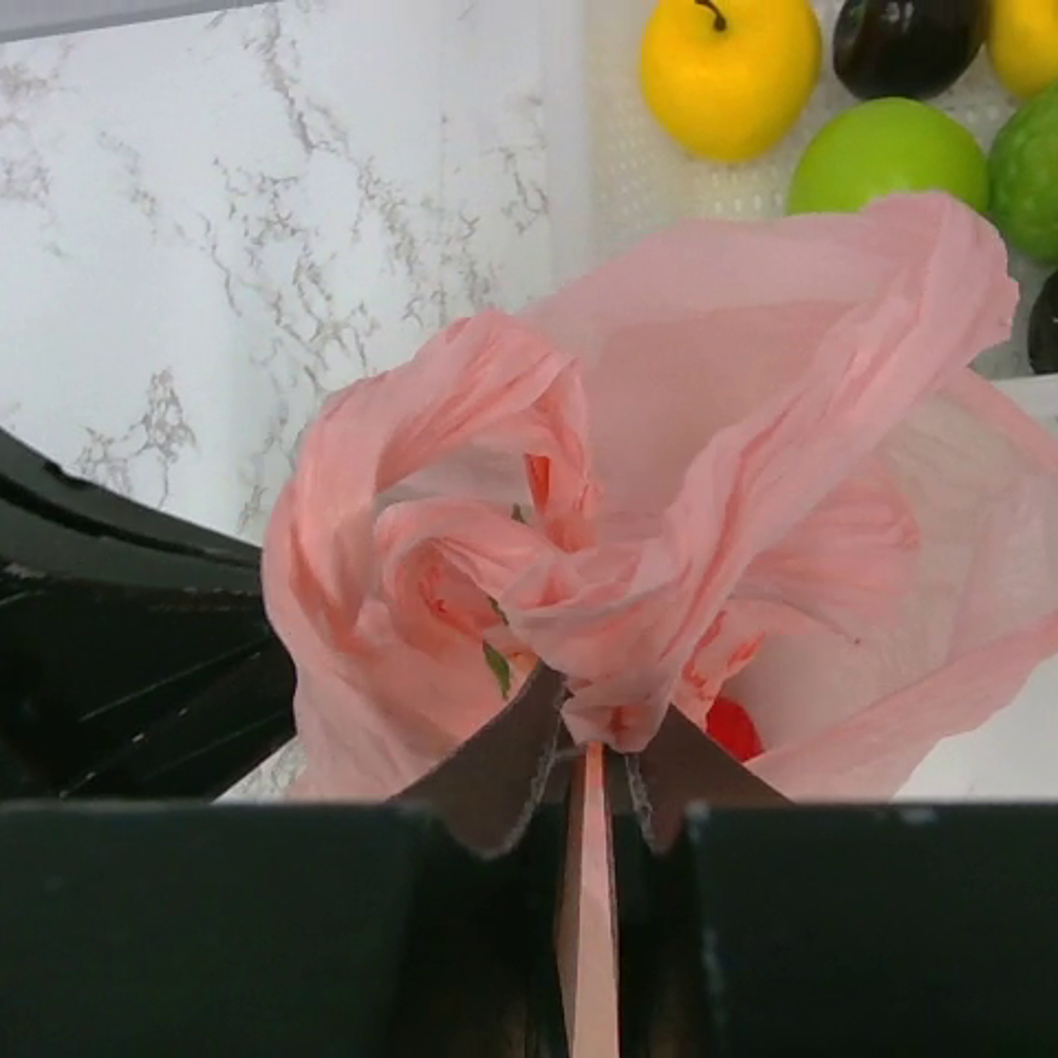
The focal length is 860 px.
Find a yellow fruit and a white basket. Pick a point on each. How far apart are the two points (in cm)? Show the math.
Yellow fruit: pixel (726, 65), depth ≈ 35.6 cm
White basket: pixel (622, 181), depth ≈ 36.1 cm
Gap across the image ≈ 6.4 cm
Depth gap = 36.1 - 35.6 = 0.5 cm
Distance = √(gap across the image² + depth gap²) = √(6.4² + 0.5²) = 6.4 cm
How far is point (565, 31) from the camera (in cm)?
33.1
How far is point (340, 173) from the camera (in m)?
0.456
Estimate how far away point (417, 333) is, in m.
0.430
